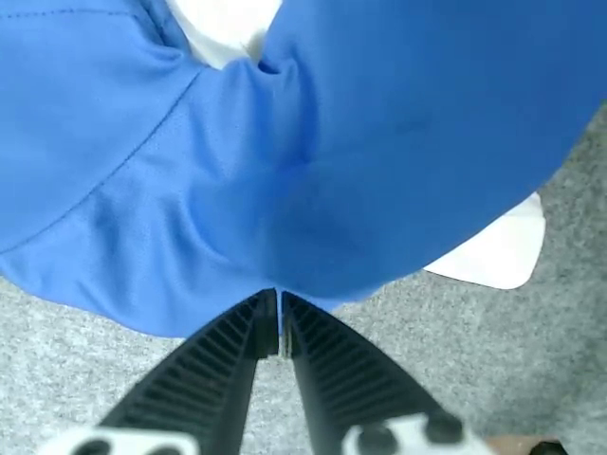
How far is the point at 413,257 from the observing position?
0.126 meters

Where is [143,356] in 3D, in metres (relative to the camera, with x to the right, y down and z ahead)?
(-0.085, 0.070, 0.232)

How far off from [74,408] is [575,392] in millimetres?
280

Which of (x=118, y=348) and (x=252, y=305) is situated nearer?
(x=252, y=305)

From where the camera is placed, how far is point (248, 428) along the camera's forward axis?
247mm

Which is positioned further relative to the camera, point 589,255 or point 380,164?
point 589,255

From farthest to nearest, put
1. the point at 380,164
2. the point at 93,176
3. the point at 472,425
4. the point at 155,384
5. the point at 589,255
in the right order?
the point at 472,425 → the point at 589,255 → the point at 93,176 → the point at 380,164 → the point at 155,384

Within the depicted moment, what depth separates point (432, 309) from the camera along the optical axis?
21.7 cm

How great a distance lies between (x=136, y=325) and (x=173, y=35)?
0.106 m

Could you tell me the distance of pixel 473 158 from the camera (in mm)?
122

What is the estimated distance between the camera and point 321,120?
108 mm

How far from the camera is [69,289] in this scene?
0.525 feet

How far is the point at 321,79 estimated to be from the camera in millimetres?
105

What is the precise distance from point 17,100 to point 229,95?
0.222 ft

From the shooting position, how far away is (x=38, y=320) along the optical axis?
0.224 m

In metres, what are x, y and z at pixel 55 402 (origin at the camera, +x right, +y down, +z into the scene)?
(-0.139, 0.098, 0.241)

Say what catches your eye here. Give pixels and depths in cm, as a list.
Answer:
- blue shirt [313, 143]: 11.2 cm

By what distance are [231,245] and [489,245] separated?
103 millimetres
